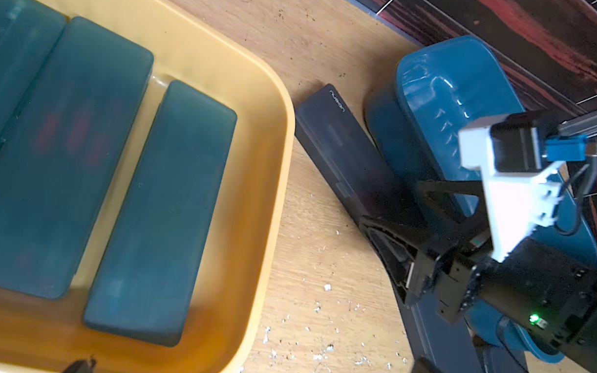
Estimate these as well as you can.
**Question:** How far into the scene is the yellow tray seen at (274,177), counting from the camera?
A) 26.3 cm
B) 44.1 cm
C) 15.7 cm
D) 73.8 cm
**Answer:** A

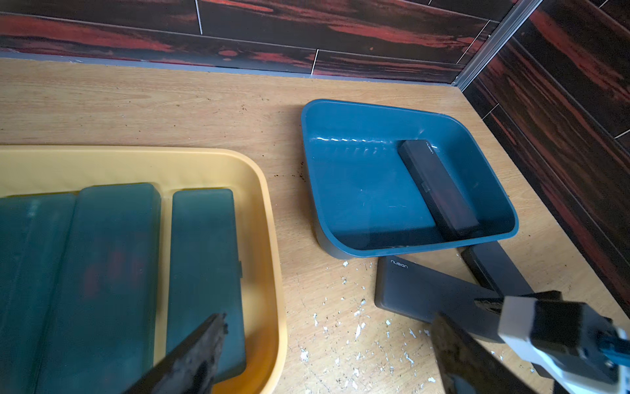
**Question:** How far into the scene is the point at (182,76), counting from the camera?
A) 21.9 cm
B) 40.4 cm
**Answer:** B

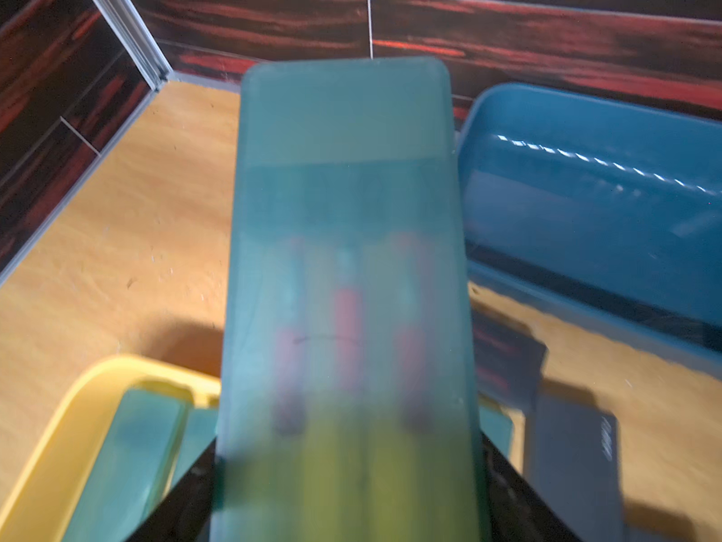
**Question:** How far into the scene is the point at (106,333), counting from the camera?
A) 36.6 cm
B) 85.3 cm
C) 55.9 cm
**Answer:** A

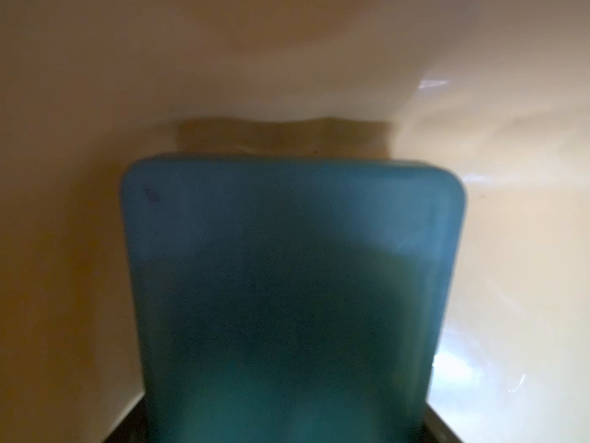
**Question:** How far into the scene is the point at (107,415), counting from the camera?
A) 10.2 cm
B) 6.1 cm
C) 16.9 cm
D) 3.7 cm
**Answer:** A

